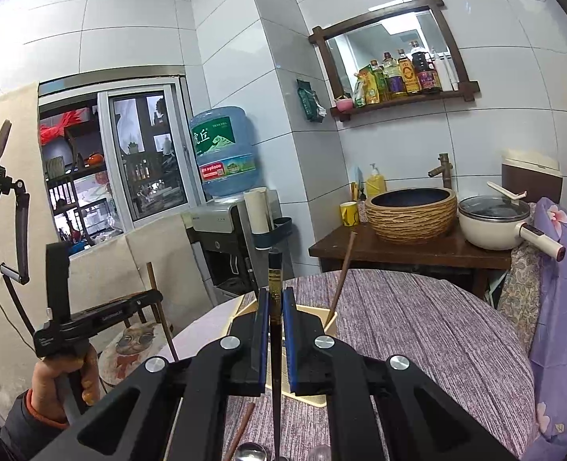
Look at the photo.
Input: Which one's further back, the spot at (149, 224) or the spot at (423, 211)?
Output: The spot at (149, 224)
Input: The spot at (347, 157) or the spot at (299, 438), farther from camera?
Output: The spot at (347, 157)
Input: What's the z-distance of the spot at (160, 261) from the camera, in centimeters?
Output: Approximately 102.0 centimeters
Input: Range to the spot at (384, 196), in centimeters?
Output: Approximately 101.5 centimeters
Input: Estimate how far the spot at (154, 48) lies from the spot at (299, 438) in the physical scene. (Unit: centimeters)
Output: Approximately 159.1 centimeters
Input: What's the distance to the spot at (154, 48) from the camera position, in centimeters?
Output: Approximately 89.5 centimeters
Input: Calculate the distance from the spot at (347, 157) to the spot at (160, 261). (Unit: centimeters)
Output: Approximately 108.1 centimeters
